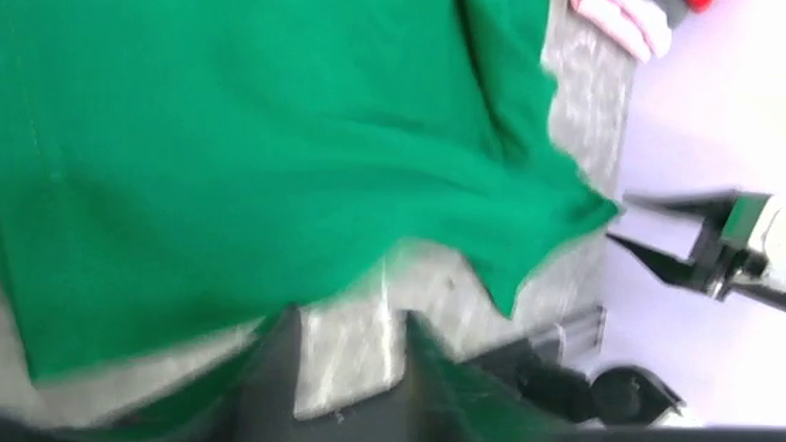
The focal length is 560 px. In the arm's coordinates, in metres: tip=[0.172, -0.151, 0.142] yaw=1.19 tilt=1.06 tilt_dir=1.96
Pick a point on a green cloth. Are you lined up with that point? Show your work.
Green cloth: pixel (204, 109)
Spot straight below the gripper: (110, 248)
Offset right in the image ≈ 0.048 m
Offset up in the image ≈ 0.057 m
Image right, in the arm's axes = (cos(yaw), sin(yaw)) = (cos(1.19), sin(1.19)) = (0.372, 0.928)
Image up, in the arm's axes = (-sin(yaw), cos(yaw)) = (-0.928, 0.372)
Move = offset right × image right + offset up × image up = 0.048 × (0.372, 0.928) + 0.057 × (-0.928, 0.372) = (-0.035, 0.066) m
Goal = tip + move = (0.172, -0.151) + (-0.035, 0.066) = (0.137, -0.085) m
Distance to move = √((-0.035)² + 0.066²) = 0.075 m
Lined up (within 0.02 m)? 0.075 ≥ 0.02, so no
